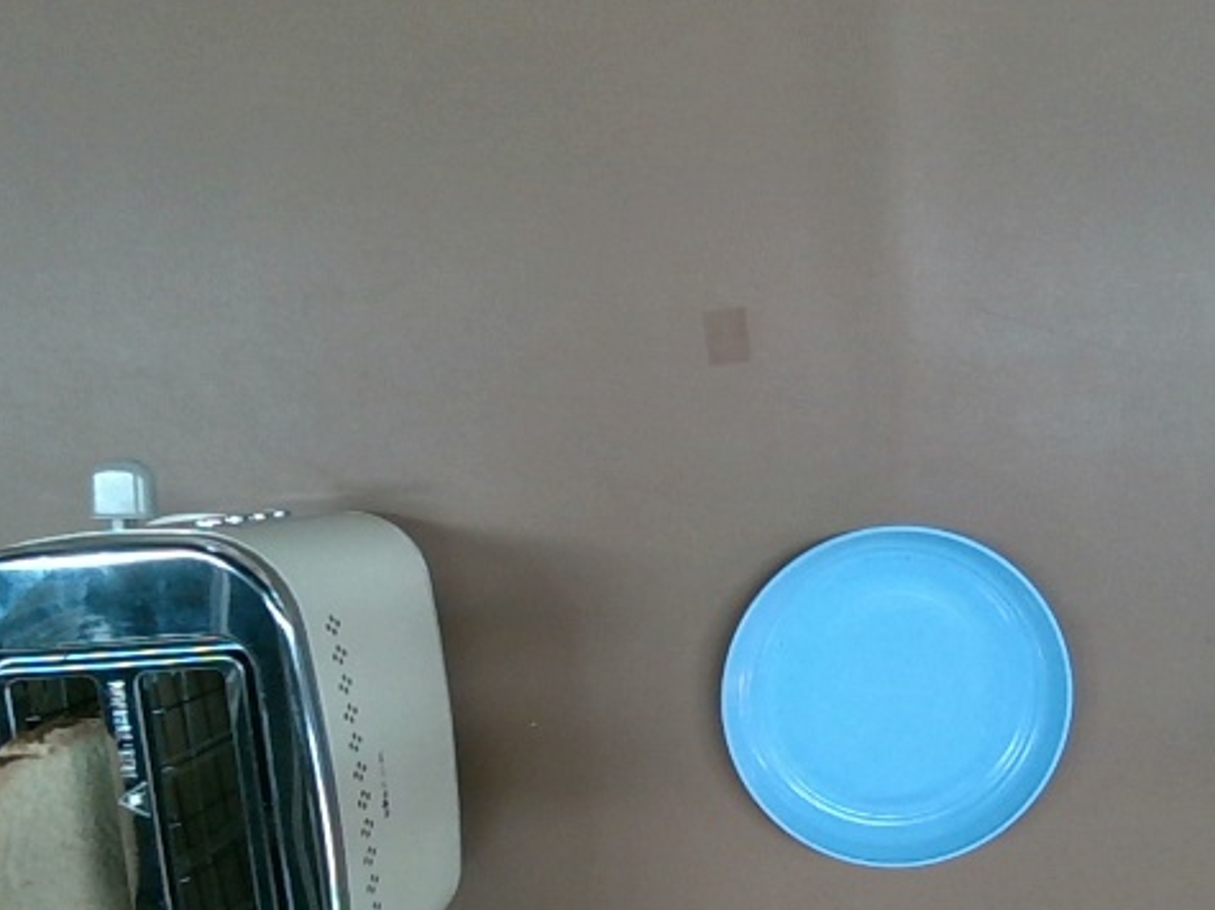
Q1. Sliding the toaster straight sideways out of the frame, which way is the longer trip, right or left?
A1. Right

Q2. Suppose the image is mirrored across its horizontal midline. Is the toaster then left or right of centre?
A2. Left

